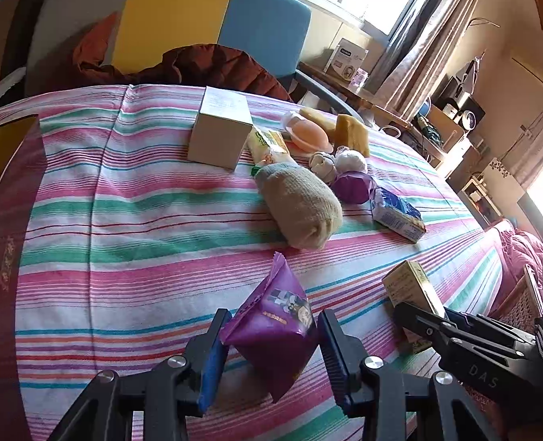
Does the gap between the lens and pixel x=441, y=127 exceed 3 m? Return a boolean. False
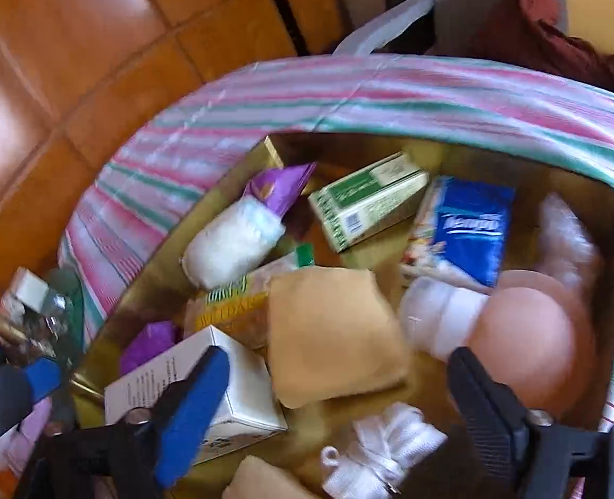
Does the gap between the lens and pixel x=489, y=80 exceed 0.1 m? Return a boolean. True
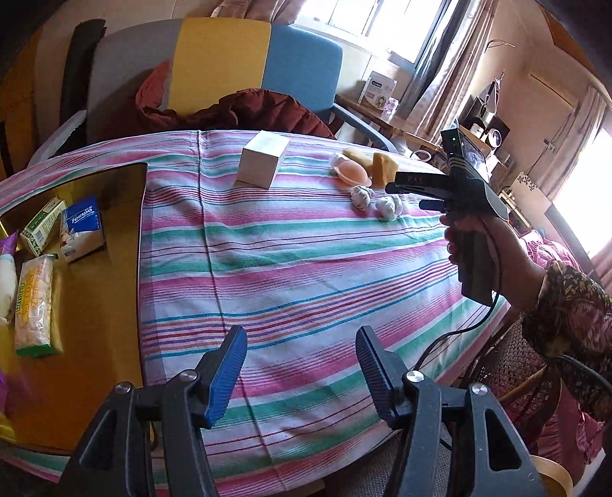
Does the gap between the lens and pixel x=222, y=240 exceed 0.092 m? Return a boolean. True
